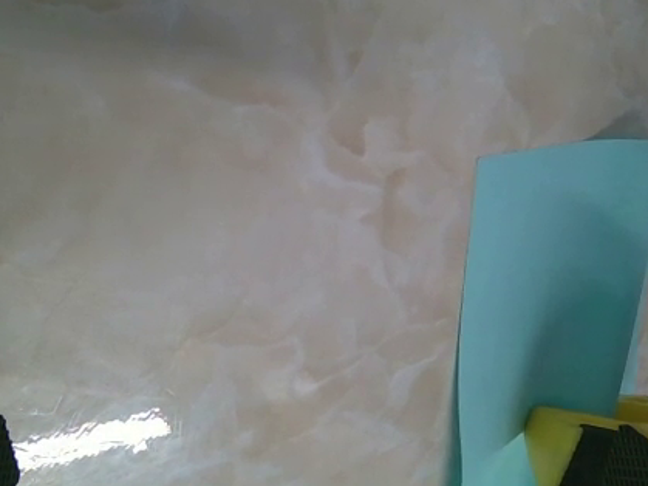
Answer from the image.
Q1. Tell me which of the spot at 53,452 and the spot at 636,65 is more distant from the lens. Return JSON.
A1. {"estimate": "spot at 636,65"}

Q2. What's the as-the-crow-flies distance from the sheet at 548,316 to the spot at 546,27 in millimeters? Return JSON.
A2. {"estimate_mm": 116}

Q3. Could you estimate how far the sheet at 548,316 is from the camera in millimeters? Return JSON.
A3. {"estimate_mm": 251}

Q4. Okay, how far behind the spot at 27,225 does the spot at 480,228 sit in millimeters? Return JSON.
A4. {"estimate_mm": 97}

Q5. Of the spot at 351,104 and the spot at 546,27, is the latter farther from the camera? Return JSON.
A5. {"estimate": true}

